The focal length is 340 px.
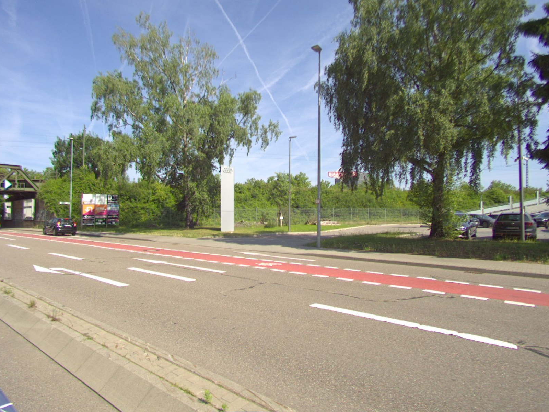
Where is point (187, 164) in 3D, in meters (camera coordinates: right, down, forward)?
(-8.20, -3.77, 31.83)

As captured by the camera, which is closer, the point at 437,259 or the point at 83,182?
the point at 437,259

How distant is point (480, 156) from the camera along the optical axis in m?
14.2

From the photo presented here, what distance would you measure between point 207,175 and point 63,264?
24.2 metres

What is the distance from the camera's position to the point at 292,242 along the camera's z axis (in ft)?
72.5

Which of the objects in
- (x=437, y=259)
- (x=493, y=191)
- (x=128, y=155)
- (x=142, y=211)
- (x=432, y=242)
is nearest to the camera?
(x=437, y=259)

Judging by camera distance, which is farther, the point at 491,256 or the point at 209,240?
the point at 209,240

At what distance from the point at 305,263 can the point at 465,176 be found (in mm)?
8492

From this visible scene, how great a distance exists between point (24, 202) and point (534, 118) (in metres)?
56.4

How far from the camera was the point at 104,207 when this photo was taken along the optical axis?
37577 millimetres

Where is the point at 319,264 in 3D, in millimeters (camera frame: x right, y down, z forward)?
(1553, 2009, 12241)

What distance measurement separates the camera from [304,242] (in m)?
22.2

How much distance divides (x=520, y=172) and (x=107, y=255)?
19.1m

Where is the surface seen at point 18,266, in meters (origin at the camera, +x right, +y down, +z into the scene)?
(-7.53, 1.73, 9.57)

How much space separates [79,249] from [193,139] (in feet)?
58.4

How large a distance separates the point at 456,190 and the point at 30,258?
19244mm

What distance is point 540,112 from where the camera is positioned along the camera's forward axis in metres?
14.9

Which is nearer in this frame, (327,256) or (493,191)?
(327,256)

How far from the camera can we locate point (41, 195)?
141 ft

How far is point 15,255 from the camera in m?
12.5

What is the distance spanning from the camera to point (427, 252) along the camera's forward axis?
48.5 feet

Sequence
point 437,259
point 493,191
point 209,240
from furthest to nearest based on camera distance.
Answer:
point 493,191 → point 209,240 → point 437,259

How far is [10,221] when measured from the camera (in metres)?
51.3
